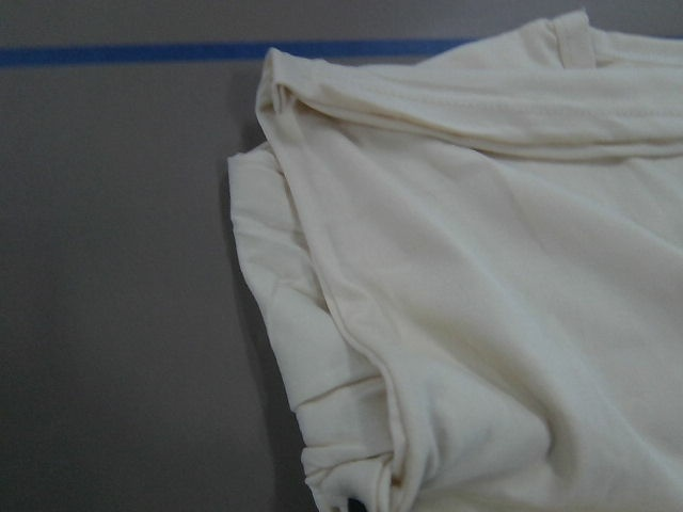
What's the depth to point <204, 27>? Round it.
24 cm
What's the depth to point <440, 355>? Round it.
19 cm
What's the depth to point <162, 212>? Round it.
21 cm
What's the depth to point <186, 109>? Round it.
23 cm
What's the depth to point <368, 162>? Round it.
22 cm
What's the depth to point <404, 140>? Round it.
23 cm
